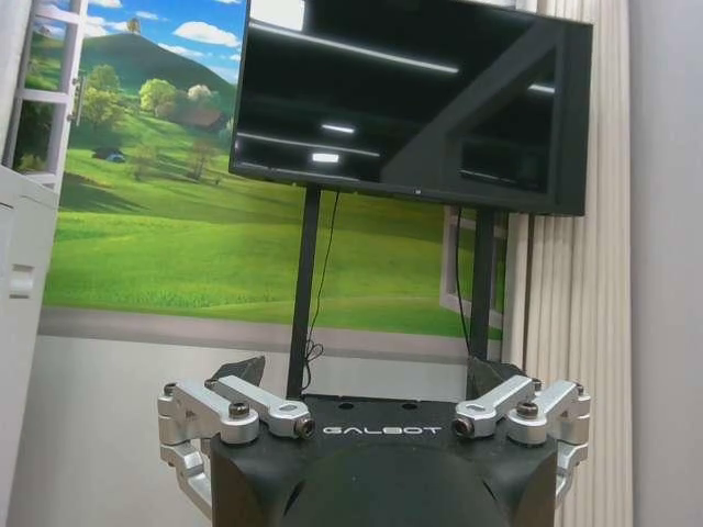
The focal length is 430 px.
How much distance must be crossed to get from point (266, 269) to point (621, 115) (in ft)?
3.91

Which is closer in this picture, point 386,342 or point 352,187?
point 352,187

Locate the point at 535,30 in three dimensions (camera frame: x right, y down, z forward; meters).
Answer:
(0.526, -0.658, 1.185)

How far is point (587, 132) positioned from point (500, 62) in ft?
1.02

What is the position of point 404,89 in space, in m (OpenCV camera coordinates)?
(0.154, -0.465, 1.123)

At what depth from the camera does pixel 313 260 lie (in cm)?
118.1

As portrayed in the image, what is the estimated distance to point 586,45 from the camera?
1203mm

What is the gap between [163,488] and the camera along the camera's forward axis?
1.23m

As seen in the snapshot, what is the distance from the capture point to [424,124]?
3.697 ft

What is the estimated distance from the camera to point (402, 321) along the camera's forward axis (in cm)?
133.6

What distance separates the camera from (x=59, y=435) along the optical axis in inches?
47.61

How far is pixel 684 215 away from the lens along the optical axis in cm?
116.0

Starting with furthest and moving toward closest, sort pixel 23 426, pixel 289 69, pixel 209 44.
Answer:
pixel 209 44 → pixel 23 426 → pixel 289 69

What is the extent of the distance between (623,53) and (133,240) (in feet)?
5.30

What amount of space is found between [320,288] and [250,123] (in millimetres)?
515

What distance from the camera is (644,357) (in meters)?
1.25

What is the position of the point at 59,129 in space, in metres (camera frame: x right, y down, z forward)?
(-0.851, -0.411, 1.271)

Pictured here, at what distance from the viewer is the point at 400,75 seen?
1.12 m

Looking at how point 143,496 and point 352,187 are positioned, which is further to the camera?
point 143,496

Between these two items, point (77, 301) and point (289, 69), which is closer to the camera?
point (289, 69)

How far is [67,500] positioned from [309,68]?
135.2 centimetres

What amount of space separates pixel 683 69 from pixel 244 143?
123.2cm

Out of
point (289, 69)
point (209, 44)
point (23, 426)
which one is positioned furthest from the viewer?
point (209, 44)
